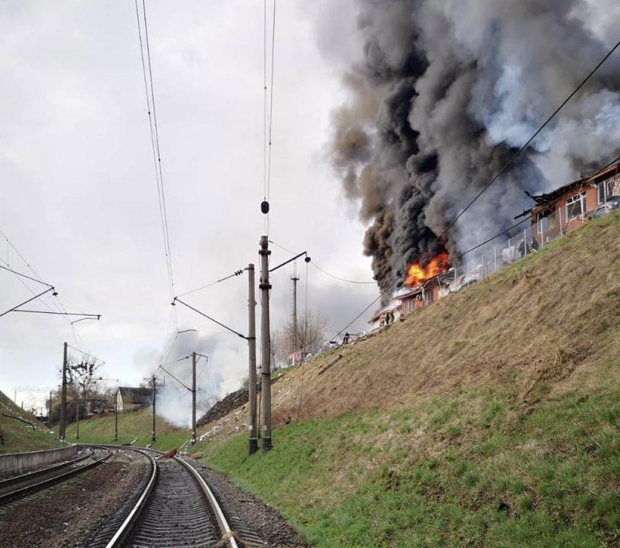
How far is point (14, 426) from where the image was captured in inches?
1755

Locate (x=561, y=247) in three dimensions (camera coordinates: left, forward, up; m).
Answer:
(-9.90, 22.40, 1.03)

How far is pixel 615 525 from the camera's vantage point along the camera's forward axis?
667 centimetres

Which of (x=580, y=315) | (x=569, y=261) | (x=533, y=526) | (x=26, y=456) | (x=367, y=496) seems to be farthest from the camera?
(x=26, y=456)

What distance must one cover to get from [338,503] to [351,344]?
32828 mm

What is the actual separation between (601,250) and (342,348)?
30531 millimetres

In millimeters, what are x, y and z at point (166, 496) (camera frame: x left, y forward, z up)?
(4527, 18459, -7042)

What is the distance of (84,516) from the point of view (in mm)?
14276

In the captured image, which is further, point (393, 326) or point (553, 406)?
point (393, 326)

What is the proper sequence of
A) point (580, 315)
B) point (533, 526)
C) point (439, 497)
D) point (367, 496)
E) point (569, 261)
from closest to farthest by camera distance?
1. point (533, 526)
2. point (439, 497)
3. point (367, 496)
4. point (580, 315)
5. point (569, 261)

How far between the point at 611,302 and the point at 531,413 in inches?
190

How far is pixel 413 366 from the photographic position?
76.3 ft

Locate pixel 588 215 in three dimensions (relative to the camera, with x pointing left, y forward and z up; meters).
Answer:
(-14.32, 29.26, 3.00)

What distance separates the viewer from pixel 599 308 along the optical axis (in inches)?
566

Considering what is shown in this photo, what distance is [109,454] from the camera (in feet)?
154

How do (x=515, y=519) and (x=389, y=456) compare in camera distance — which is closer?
(x=515, y=519)

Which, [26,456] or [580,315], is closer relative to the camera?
[580,315]

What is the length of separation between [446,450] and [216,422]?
51397mm

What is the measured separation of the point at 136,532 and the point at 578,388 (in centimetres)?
898

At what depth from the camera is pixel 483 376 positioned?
15.4 meters

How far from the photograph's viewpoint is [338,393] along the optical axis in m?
27.7

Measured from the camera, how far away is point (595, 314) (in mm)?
14300

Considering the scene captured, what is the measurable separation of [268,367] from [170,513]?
12.9 m
